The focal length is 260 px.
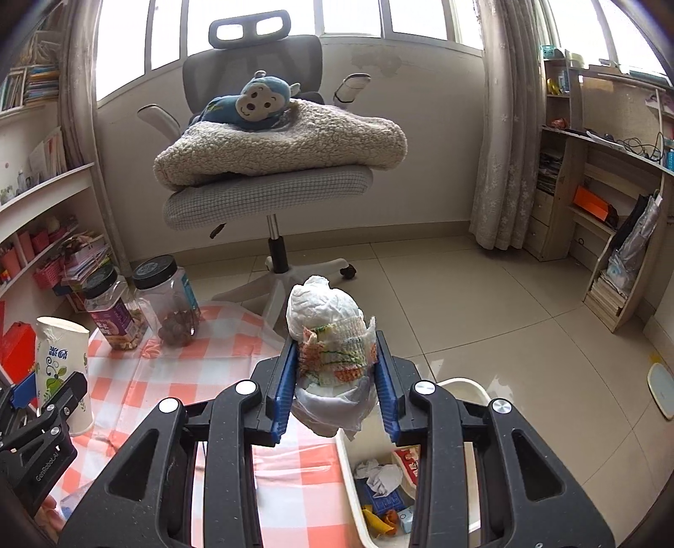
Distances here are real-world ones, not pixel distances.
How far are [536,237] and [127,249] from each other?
229.4cm

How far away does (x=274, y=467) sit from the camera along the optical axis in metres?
0.249

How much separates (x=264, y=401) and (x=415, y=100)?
1337 millimetres

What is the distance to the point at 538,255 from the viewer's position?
1.094m

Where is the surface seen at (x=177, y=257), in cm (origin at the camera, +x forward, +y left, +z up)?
(124.9, 88.7, 10.2)

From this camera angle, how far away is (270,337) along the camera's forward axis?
50.0 cm

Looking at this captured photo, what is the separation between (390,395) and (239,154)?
48.2cm

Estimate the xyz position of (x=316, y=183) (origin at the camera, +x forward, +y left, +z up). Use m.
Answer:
(0.471, 0.038, 0.175)

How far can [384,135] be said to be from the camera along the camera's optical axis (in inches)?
19.10

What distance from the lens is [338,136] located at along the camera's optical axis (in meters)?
0.454

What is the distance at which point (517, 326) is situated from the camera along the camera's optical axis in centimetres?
75.4

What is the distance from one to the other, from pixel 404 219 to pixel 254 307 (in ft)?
2.877

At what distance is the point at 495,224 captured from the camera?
1.074 m

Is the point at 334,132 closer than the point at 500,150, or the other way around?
the point at 334,132

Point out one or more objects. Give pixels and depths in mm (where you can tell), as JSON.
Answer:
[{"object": "white trash bin", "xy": [350, 460]}, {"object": "red-and-white wrapper", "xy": [409, 460], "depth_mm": 396}, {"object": "rolled white diaper", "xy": [329, 337], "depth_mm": 96}]

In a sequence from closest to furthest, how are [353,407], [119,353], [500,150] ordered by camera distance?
[353,407] → [119,353] → [500,150]

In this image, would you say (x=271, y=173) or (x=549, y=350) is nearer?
(x=271, y=173)

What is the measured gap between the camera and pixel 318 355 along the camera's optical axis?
0.096m
